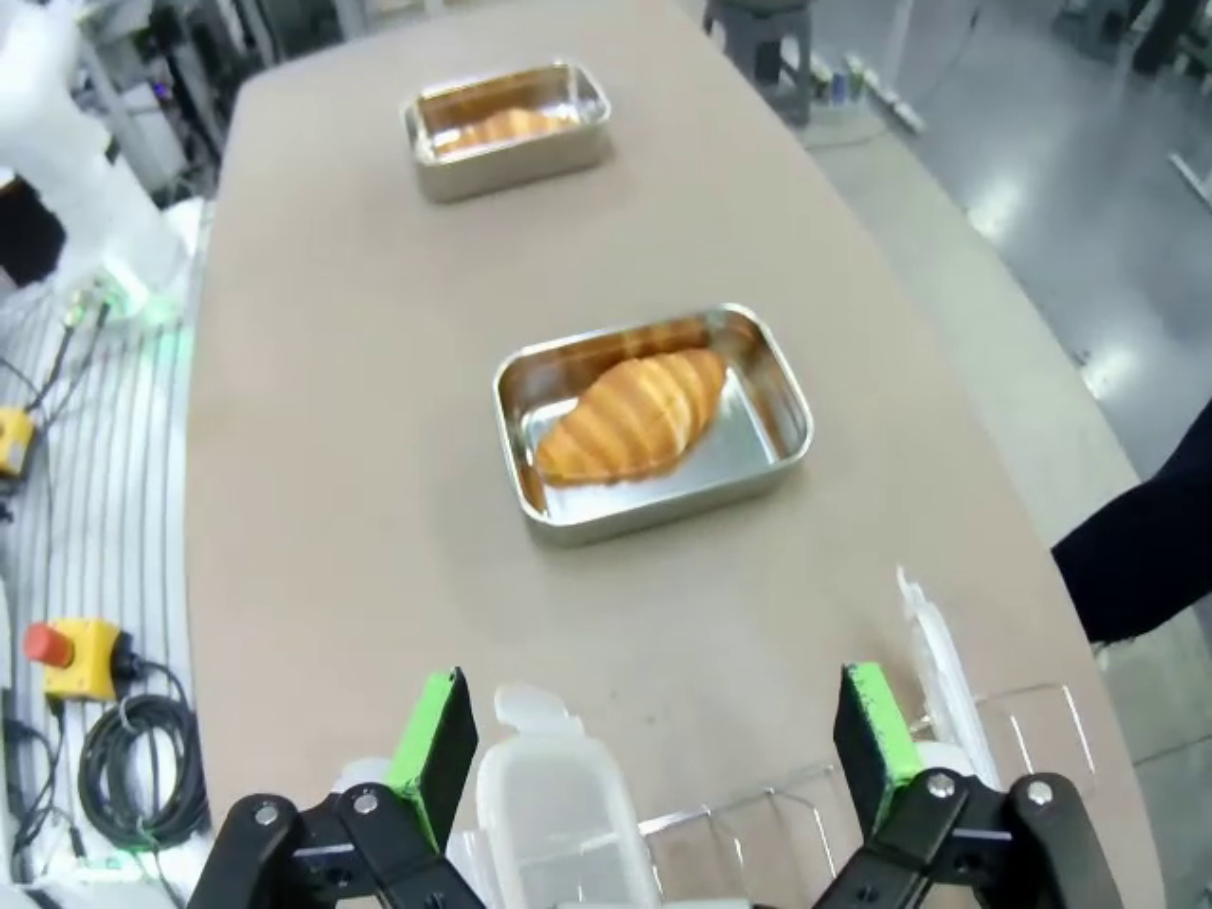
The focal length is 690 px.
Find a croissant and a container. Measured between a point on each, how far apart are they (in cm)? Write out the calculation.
Croissant: pixel (650, 406), depth ≈ 42.8 cm
Container: pixel (760, 436), depth ≈ 46.4 cm
Gap across the image ≈ 8.0 cm
Depth gap = 46.4 - 42.8 = 3.6 cm
Straight-line distance = √(gap across the image² + depth gap²) = √(8.0² + 3.6²) = 8.8 cm
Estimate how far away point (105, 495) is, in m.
0.62
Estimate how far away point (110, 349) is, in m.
0.71
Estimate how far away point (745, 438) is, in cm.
46.4
